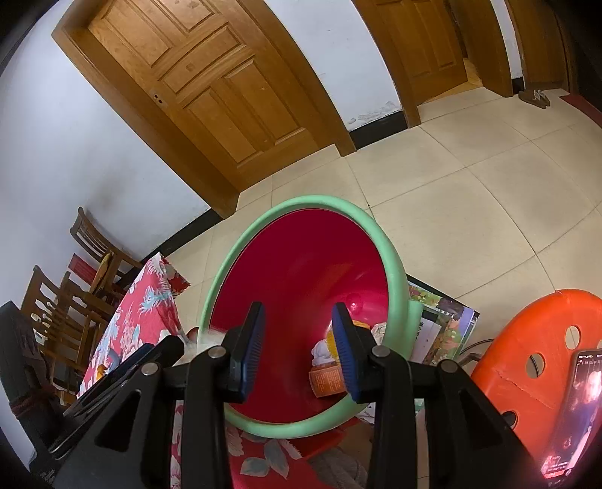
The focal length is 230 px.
Depth-wise, how much farther is the spot at (494, 213) than the spot at (316, 327)? Use millimetres. Reply in plain English.
Answer: About 208 mm.
distance from camera to the spot at (297, 302)? Use millimetres. Reply in plain English.
Answer: About 380 mm from the camera.
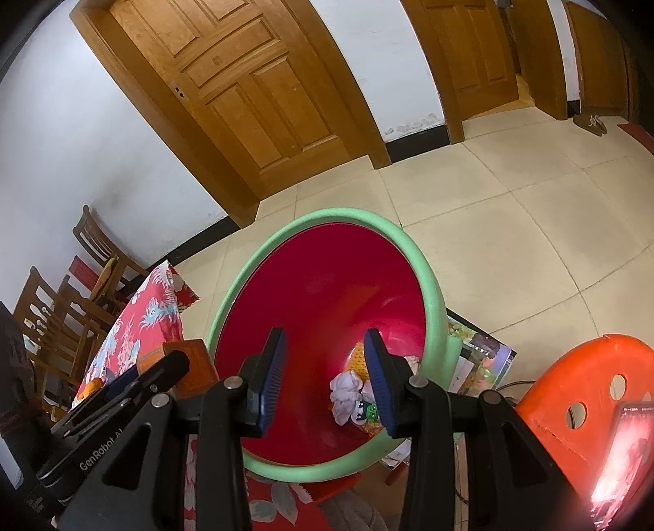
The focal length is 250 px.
Depth-wise, how much farther is the spot at (240, 183) than the spot at (517, 197)? Use millimetres. Reply in plain English.
Answer: About 709 mm.
distance from camera to the spot at (392, 367)? Use millimetres. Reply in plain English.
Answer: About 85 mm from the camera.
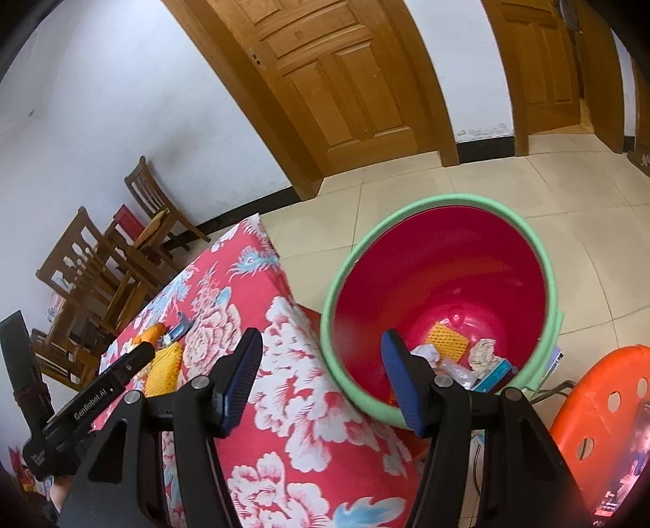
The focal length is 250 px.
Depth-wise, how much farther is the spot at (111, 291) than the spot at (199, 290)? Use millimetres. Reply in plain English.
Answer: About 542 mm.
distance from camera to the spot at (298, 437)? Use millimetres. Reply in plain English.
Answer: About 165 mm from the camera.
